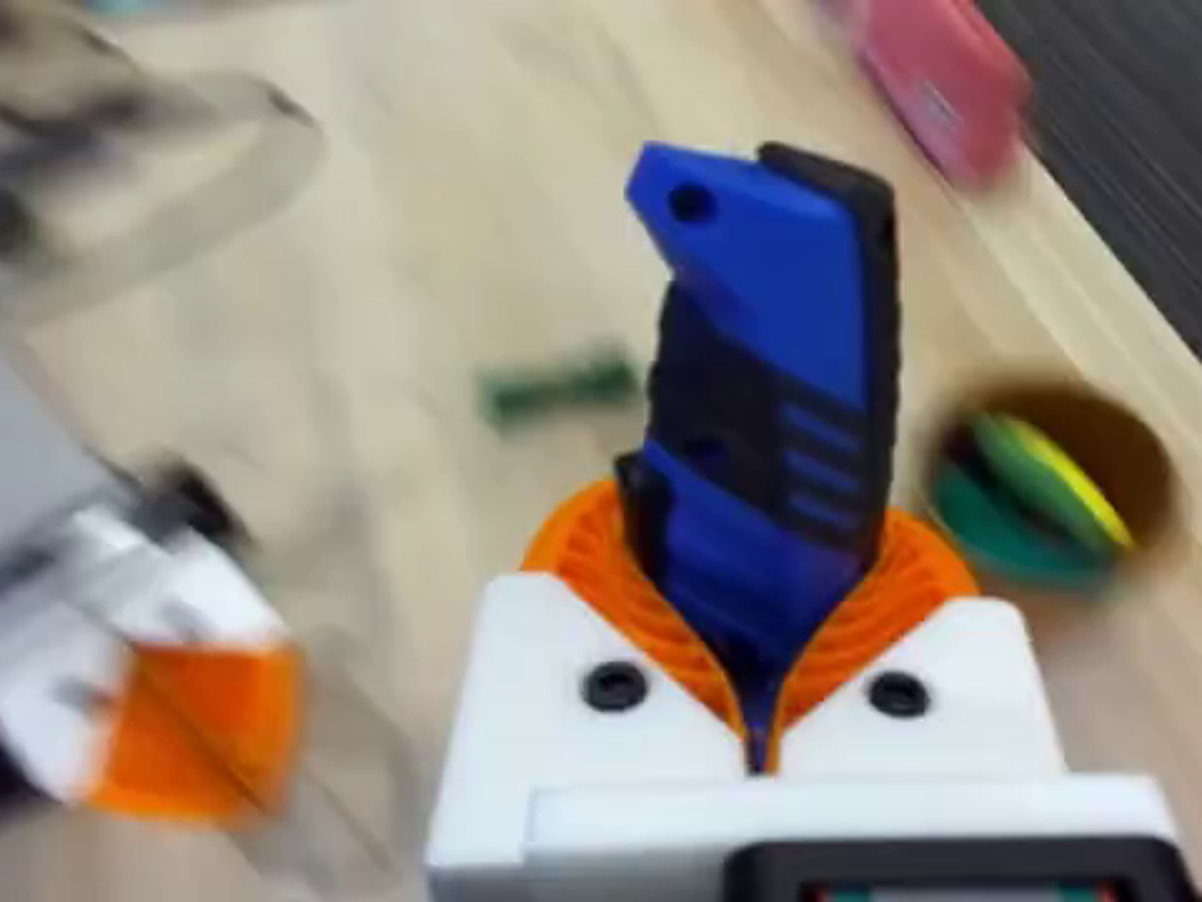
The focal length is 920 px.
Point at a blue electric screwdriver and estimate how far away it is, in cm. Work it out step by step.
Pixel: (755, 479)
Edge pixels: (646, 431), (893, 440)
Size in the image = sqrt((893 - 646)^2 + (440 - 431)^2) = 247 px
Actual size: about 4.4 cm
Distance = focal length * actual size / size in the image = 920 * 4.4 / 247 = 16.4 cm
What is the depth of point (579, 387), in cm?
57.9
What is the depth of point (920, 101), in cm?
73.3
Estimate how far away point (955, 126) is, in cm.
70.6
